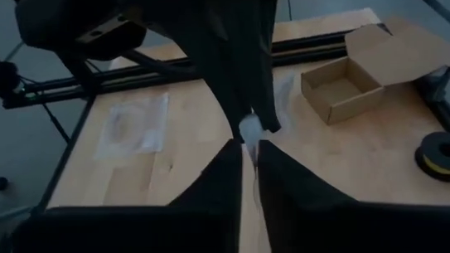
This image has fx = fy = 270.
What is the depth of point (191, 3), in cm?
11.7
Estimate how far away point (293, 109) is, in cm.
53.8
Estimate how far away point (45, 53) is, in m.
2.425
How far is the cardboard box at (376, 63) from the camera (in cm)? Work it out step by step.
Physical span ≈ 26.3 cm
Endpoints: (304, 96), (436, 36)
Span in the image = √((436 − 304)² + (96 − 36)²) = 145 px
Depth = focal length × physical span / span in the image = 270 × 26.3 / 145 = 49.0 cm
